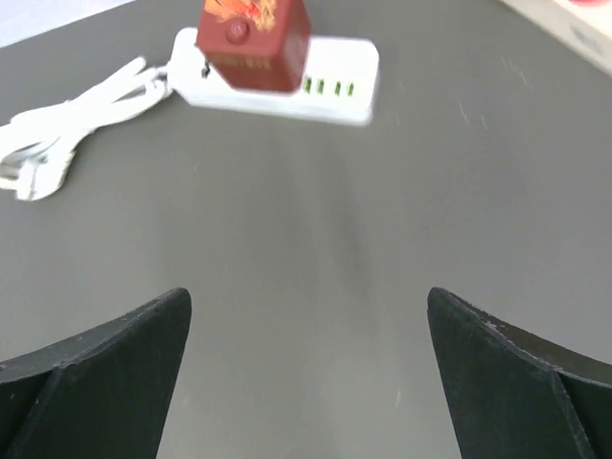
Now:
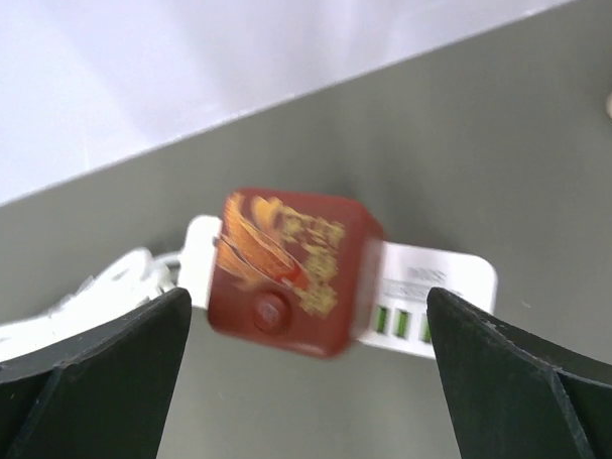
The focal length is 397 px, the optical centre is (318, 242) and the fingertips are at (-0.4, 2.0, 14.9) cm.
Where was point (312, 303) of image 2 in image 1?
[262, 25]
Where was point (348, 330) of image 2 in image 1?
[283, 47]
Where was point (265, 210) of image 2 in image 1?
out of view
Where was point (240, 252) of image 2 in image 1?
[219, 0]
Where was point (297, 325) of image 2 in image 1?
[253, 37]
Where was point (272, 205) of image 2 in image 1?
out of view
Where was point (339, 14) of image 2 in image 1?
out of view
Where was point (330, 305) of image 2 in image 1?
[272, 24]
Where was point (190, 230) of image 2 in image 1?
[175, 41]
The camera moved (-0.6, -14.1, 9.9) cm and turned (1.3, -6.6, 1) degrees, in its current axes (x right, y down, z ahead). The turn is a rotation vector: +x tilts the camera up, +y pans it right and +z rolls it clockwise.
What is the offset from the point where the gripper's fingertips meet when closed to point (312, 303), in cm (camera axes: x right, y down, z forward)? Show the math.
Same point in image 1: (262, 25)
Lens distortion: small
Without the rotation = (262, 25) rotated by (-1.3, 6.6, -1) degrees = (305, 39)
Parallax in y = 39 − 303 = -264 px
Pixels from centre = 39 − 242 = -203 px
Depth = (focal length × move down − pixels from centre × move ahead) / parallax = (397 × (-14.1) − (-203) × 9.9) / (-264) = (-5597.7 − (-2009.7)) / (-264) = -3588 / (-264) = 13.6 cm
Right of the camera = (x − centre x) × depth / focal length = (312 − 318) × 13.6 / 397 = -0.2 cm
Down from the camera = (y − centre y) × depth / focal length = (303 − 242) × 13.6 / 397 = 2.1 cm
From the fingertips = (right, down, depth) − fingertips = (-0.2, 2.1, 13.6) − (-0.4, 2.0, 14.9) = (0.2, 0.1, -1.3) cm
Between the fingers? yes
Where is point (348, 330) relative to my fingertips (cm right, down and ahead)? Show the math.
Same point in image 1: (283, 47)
Lens distortion: small
Without the rotation = (283, 47) rotated by (-1.3, 6.6, -1) degrees = (326, 59)
Parallax in y = 59 − 330 = -271 px
Pixels from centre = 59 − 242 = -183 px
Depth = (focal length × move down − pixels from centre × move ahead) / parallax = (397 × (-14.1) − (-183) × 9.9) / (-271) = (-5597.7 − (-1811.7)) / (-271) = -3786 / (-271) = 14.0 cm
Right of the camera = (x − centre x) × depth / focal length = (348 − 318) × 14.0 / 397 = 1.1 cm
Down from the camera = (y − centre y) × depth / focal length = (330 − 242) × 14.0 / 397 = 3.1 cm
From the fingertips = (right, down, depth) − fingertips = (1.1, 3.1, 14.0) − (-0.4, 2.0, 14.9) = (1.5, 1.1, -0.9) cm
Between the fingers? yes
